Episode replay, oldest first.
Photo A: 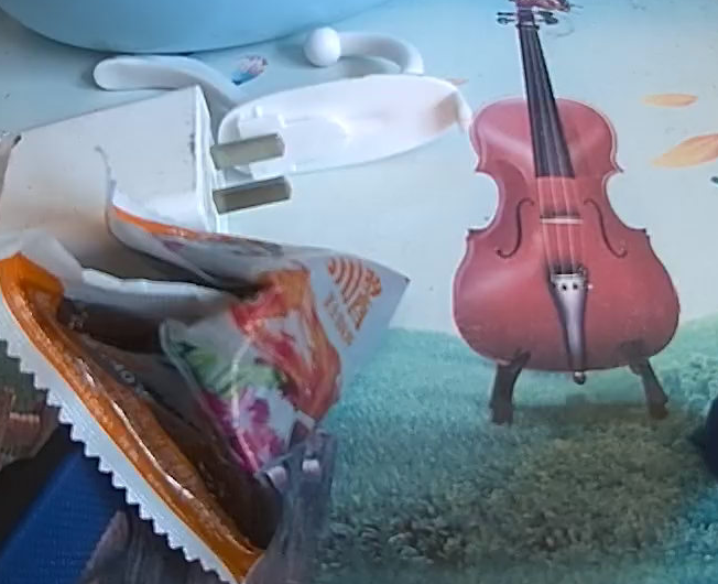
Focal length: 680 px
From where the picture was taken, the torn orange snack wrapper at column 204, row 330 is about 85 mm away.
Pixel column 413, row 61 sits 159 mm from the camera.
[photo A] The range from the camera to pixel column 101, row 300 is 92 mm.
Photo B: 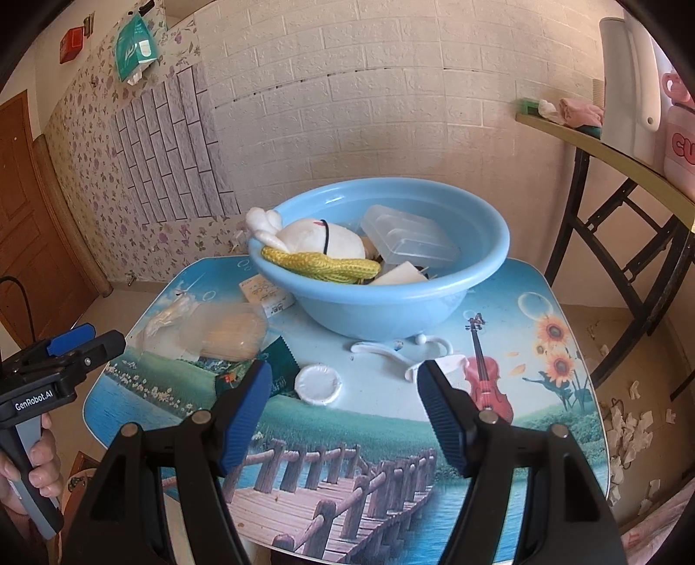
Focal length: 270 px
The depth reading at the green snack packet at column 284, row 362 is 231 mm.
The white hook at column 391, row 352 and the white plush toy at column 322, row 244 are 111 mm apart.
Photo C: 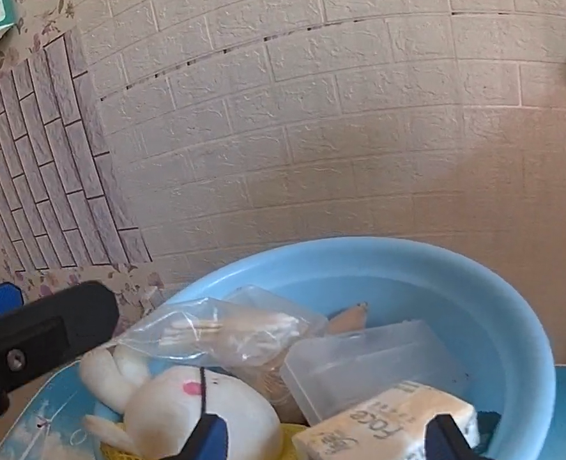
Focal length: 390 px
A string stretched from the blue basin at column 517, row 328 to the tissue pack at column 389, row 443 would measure 108 mm.
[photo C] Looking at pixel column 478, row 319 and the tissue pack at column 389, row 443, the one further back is pixel column 478, row 319.
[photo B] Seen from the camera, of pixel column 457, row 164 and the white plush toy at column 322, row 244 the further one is pixel column 457, row 164.
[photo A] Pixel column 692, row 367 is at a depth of 118 mm.
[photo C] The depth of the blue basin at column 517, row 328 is 176 mm.
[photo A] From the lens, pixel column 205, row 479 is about 101 mm away.
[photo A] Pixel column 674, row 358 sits 120 mm from the camera.
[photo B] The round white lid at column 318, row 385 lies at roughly 209 mm from the camera.
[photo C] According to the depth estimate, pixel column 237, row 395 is 171 mm from the camera.
